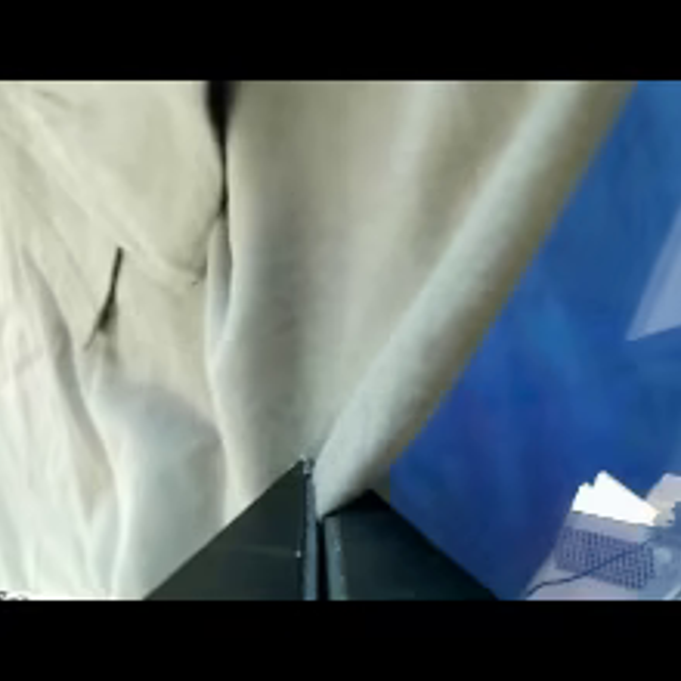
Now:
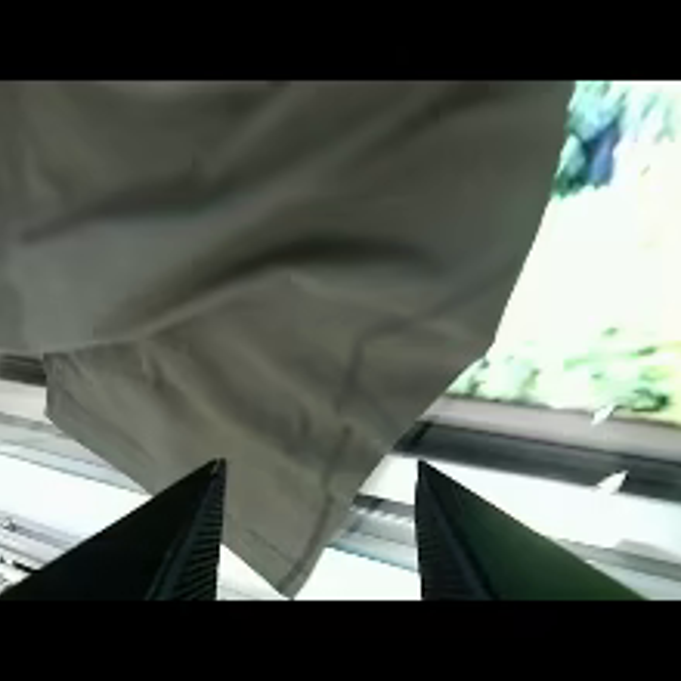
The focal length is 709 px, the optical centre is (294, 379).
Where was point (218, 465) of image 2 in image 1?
on the gripper
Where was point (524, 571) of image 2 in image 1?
on the gripper
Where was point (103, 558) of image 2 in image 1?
on the gripper
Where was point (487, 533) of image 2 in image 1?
on the gripper
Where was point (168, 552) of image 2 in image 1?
on the gripper
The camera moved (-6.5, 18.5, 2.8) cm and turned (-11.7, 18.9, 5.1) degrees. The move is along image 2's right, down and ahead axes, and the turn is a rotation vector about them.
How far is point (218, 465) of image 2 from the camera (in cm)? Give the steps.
In image 1: it moves with the camera, so can't triangulate
Depth ≈ 19.1 cm
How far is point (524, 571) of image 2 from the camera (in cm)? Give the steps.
In image 1: it moves with the camera, so can't triangulate
Depth ≈ 13.3 cm
